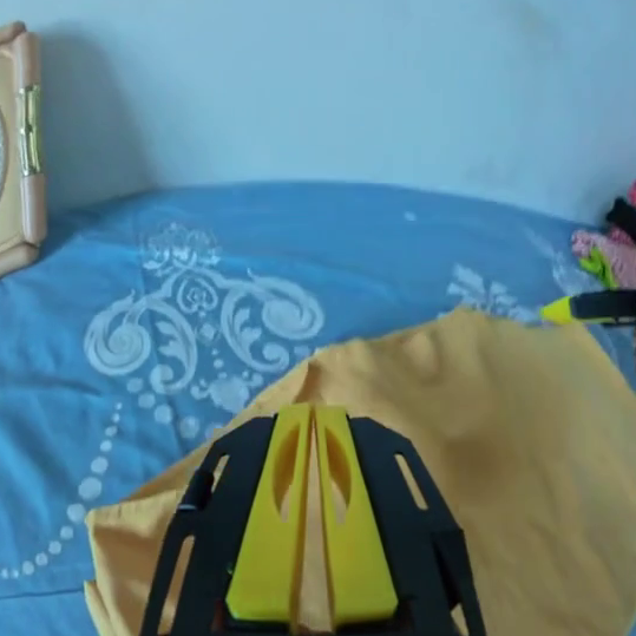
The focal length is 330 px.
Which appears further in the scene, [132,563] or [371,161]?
[371,161]

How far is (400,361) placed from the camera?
0.337 meters

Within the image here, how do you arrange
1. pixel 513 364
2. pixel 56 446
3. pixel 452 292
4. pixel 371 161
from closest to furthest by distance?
1. pixel 56 446
2. pixel 513 364
3. pixel 452 292
4. pixel 371 161

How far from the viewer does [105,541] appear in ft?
0.485

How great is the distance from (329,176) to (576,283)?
58.8 centimetres

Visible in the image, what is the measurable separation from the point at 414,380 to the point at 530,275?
43.9 centimetres

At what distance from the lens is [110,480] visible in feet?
0.685

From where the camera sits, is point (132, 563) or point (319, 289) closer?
point (132, 563)

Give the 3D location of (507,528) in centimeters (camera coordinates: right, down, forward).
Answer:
(17.6, 17.4, 22.5)

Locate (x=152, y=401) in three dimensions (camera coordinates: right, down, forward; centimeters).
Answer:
(-14.8, 6.8, 26.8)

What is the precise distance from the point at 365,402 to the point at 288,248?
0.850ft

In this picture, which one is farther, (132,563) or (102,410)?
(102,410)

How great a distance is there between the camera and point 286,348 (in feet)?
1.104

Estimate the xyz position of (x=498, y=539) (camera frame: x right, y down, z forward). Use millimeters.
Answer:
(162, 179, 216)

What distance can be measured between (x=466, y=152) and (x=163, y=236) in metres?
0.690

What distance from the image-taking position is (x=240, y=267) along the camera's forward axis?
0.419 m

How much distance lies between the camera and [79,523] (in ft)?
0.585

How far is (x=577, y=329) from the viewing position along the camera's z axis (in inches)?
17.87

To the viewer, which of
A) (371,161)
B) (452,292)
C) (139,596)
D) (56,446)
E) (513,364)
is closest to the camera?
(139,596)

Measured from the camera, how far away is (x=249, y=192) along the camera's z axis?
0.572m

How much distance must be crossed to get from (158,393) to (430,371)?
10.67 inches

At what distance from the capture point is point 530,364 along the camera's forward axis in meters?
0.375

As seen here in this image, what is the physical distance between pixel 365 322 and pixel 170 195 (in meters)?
0.408
